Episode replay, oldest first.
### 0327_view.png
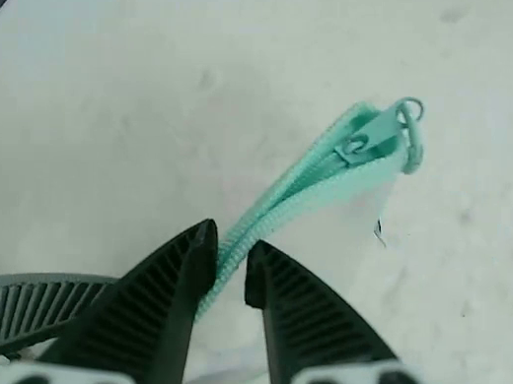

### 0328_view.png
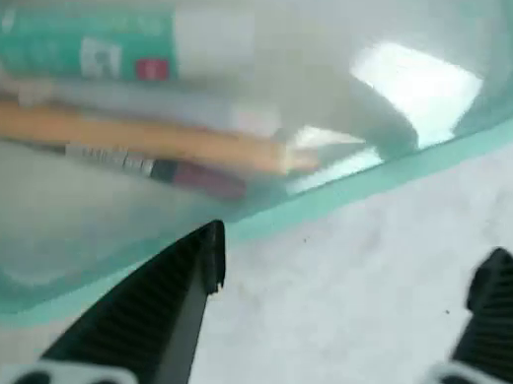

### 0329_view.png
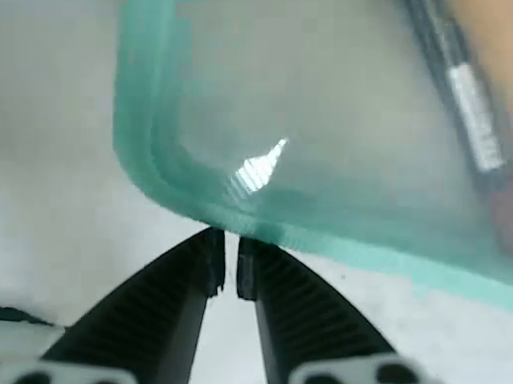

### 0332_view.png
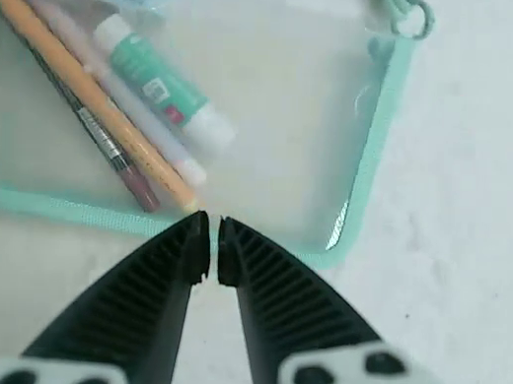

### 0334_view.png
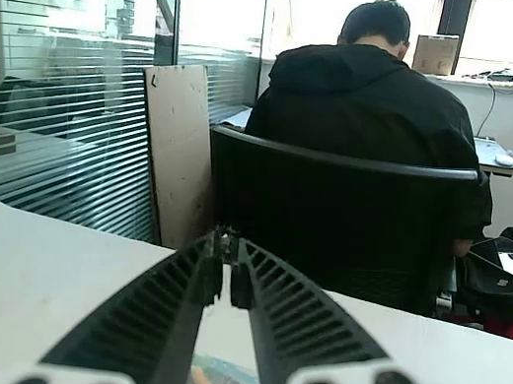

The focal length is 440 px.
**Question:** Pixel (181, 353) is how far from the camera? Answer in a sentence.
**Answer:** Seen from the camera, pixel (181, 353) lies at a depth of 102 mm.

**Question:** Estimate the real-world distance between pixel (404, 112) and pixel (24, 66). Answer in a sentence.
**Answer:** The distance separating pixel (404, 112) and pixel (24, 66) is roughly 867 mm.

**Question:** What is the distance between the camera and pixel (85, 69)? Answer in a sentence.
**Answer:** Pixel (85, 69) appears at a camera distance of 1192 mm.

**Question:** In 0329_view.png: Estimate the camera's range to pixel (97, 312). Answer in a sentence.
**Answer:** Judging by eye, pixel (97, 312) is 96 mm from the camera.

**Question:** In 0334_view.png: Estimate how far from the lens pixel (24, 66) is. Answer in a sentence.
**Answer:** The z-distance from the camera to pixel (24, 66) is 1007 mm.

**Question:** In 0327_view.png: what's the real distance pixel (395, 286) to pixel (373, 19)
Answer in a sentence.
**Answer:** The vector from pixel (395, 286) to pixel (373, 19) has a length of 175 mm.

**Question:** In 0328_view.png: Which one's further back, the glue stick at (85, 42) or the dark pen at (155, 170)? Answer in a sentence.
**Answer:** For the glue stick at (85, 42) versus the dark pen at (155, 170), the deeper object is the dark pen.

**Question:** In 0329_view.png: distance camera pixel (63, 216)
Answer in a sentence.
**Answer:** Along the camera's viewing axis, pixel (63, 216) is 173 mm out.

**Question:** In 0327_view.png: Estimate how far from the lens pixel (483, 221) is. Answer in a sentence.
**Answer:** Relative to the camera, pixel (483, 221) sits at a depth of 294 mm.

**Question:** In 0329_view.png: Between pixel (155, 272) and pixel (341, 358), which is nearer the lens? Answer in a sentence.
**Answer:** Of pixel (341, 358) and pixel (155, 272), the shallower in depth is pixel (341, 358).

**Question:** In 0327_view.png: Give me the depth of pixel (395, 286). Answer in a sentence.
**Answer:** The distance between the lens and pixel (395, 286) is 292 mm.

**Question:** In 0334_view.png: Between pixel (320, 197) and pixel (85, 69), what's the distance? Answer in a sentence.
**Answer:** Pixel (320, 197) and pixel (85, 69) are 753 mm apart.

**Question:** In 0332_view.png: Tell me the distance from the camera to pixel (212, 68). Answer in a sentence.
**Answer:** Along the camera's viewing axis, pixel (212, 68) is 257 mm out.

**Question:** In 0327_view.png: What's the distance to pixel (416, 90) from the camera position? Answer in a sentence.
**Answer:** The distance between the lens and pixel (416, 90) is 290 mm.

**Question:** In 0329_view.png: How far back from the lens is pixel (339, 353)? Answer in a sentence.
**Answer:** The distance from the camera to pixel (339, 353) is 84 mm.

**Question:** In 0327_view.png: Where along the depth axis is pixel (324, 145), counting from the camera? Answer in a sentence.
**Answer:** Along the camera's viewing axis, pixel (324, 145) is 166 mm out.

